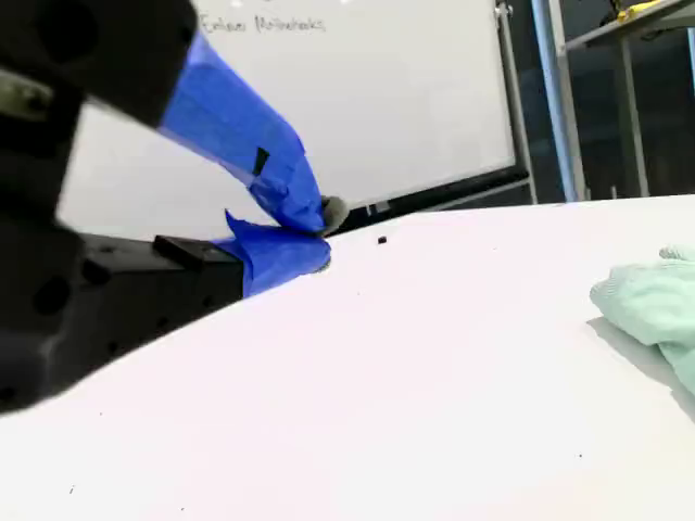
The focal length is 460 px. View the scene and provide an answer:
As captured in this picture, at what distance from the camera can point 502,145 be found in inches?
64.41

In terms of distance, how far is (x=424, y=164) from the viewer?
1499 millimetres

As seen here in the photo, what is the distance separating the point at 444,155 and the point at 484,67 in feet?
1.159

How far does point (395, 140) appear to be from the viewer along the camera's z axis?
1.442 m

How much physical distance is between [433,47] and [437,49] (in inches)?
0.54

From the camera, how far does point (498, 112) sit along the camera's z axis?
161.2 centimetres

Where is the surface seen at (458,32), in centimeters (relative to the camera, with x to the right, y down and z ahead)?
(27.7, -77.0, 151.4)

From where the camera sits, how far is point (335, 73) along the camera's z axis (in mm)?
1339

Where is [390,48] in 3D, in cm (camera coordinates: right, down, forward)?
(5.6, -66.9, 141.4)

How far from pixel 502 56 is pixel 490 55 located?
0.054 metres

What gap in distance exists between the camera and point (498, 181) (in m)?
1.659

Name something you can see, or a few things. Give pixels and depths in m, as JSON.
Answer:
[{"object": "whiteboard", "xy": [358, 99], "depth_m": 1.376}]

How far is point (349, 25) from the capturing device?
4.449ft

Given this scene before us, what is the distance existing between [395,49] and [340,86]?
0.232 meters

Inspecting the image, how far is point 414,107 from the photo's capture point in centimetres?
146.1
